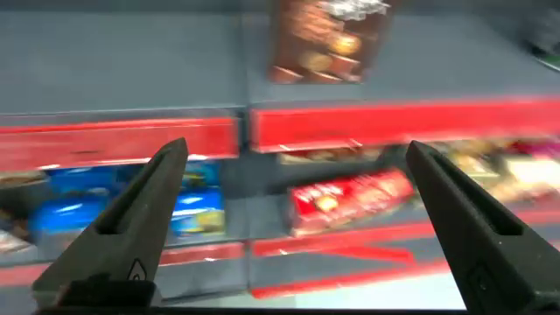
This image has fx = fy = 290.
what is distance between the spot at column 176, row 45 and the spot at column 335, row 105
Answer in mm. 175
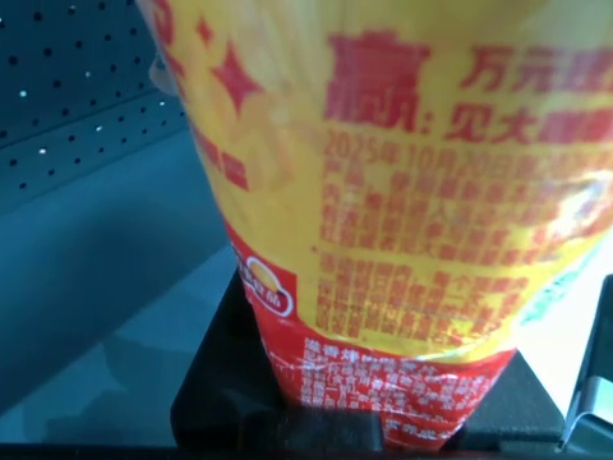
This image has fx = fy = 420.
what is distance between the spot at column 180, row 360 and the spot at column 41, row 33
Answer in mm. 262
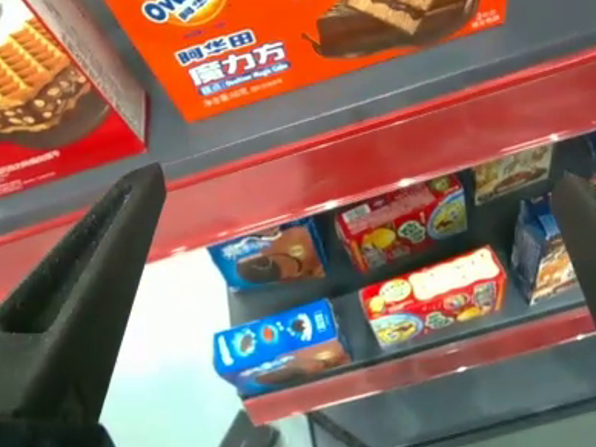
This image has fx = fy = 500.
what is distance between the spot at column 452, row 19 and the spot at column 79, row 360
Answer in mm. 252
